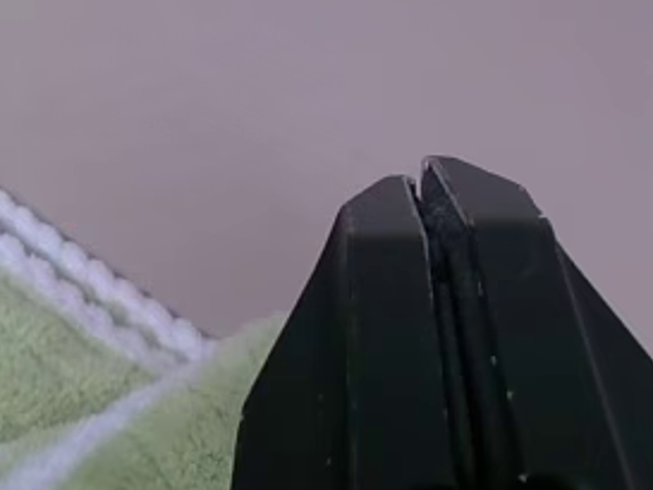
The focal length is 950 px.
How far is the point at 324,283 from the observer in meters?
0.077

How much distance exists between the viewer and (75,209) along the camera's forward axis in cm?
23.5

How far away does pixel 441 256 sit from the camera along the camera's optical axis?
0.077 meters

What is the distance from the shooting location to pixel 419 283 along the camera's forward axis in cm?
7.3

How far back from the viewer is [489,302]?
0.069 m

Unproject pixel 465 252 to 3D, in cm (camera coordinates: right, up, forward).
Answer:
(1.1, 0.0, 7.4)

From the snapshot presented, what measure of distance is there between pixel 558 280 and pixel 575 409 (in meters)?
0.012

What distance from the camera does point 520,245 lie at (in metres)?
0.074

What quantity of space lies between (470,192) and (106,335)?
13.6 cm

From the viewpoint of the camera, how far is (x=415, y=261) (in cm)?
7.4

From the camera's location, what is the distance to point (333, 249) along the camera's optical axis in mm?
80

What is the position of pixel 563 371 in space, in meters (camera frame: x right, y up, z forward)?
(0.016, -0.008, 0.065)

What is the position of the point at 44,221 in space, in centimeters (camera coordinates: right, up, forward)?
(-6.9, 0.6, 23.2)

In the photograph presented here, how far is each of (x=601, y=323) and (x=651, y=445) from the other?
0.033ft

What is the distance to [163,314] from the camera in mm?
210
